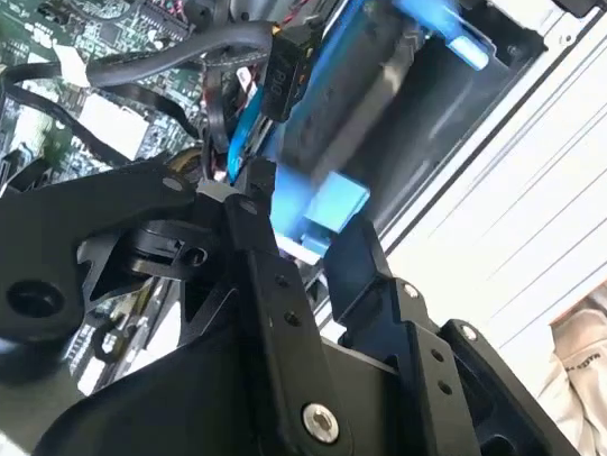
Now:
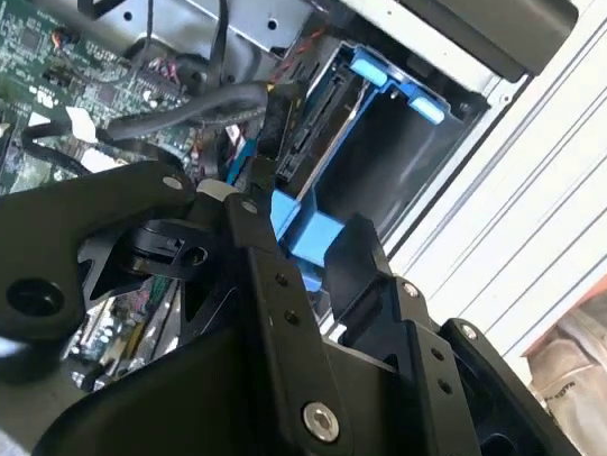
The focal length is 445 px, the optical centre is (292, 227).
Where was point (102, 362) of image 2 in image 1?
[113, 316]
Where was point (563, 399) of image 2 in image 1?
[586, 370]
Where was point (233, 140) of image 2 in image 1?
[245, 87]
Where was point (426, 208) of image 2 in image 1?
[459, 169]
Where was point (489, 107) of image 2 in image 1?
[546, 49]
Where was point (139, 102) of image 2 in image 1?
[144, 43]
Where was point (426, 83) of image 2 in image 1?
[470, 19]
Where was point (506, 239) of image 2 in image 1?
[542, 204]
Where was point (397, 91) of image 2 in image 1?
[433, 30]
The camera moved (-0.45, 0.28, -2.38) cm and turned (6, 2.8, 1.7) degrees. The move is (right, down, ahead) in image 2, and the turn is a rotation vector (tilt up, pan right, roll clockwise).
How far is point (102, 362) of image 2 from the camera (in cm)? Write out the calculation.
Same point in image 1: (113, 316)
Lens distortion: small
With the camera's turn undone = (113, 316) rotated by (-6, -2.8, -1.7) degrees = (85, 374)
Disparity in x = 85 − 102 = -17 px
Pixels from centre = 85 − 292 = -207 px
Depth = (focal length × move right − pixels from centre × move ahead) / disparity = (445 × (-0.45) − (-207) × (-2.38)) / (-17) = (-200.25 − 492.66) / (-17) = -692.91 / (-17) = 40.8 cm
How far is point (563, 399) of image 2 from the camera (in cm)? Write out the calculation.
Same point in image 1: (586, 370)
Lens distortion: small
With the camera's turn undone = (586, 370) rotated by (-6, -2.8, -1.7) degrees = (571, 409)
Disparity in y = 409 − 399 = 10 px
Pixels from centre = 409 − 227 = 182 px
Depth = (focal length × move down − pixels from centre × move ahead) / disparity = (445 × 0.28 − 182 × (-2.38)) / 10 = (124.6 − (-433.16)) / 10 = 557.76 / 10 = 55.8 cm
